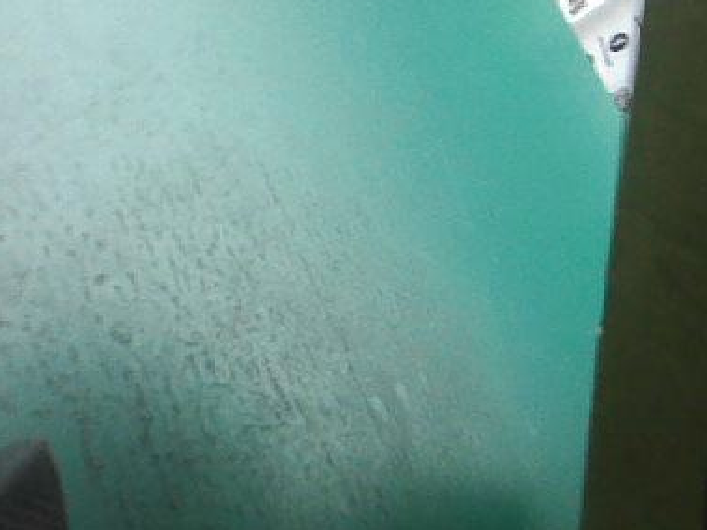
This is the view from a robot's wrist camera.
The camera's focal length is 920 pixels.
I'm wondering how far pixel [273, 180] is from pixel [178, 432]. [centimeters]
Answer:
15.8 centimeters
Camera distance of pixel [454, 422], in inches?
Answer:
19.4 inches
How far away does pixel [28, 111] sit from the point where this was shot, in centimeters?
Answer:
39.0 centimeters
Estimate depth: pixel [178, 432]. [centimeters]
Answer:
37.1 centimeters
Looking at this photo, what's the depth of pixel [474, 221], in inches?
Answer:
23.5 inches
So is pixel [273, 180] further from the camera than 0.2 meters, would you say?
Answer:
yes
